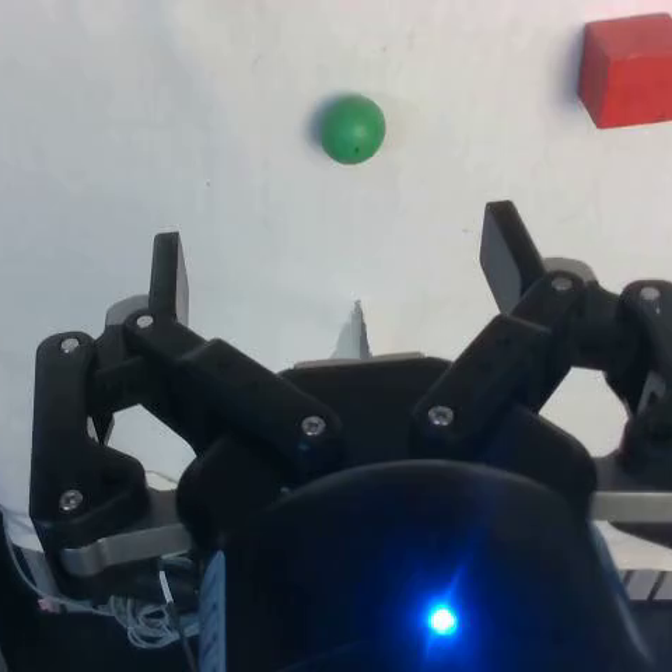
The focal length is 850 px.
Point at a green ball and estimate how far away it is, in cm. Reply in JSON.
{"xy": [352, 129], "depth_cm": 55.1}
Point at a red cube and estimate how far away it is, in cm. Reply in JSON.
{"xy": [630, 73], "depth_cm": 50.9}
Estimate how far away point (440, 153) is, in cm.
60.3
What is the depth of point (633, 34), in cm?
52.0
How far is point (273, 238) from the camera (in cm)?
65.8
